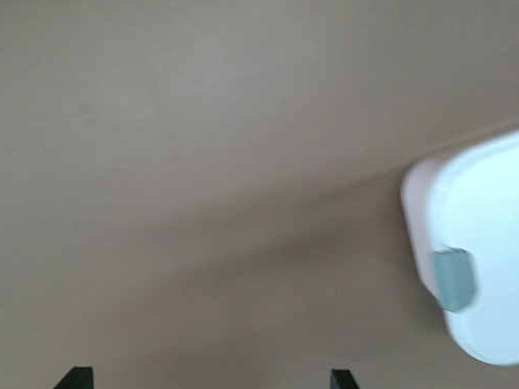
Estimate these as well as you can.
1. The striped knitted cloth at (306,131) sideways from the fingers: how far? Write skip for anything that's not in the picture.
skip
2. At which pixel can you see the lid, and how far away, in inches? Write skip for anything that's not in the picture.
(505,232), 15.6 in
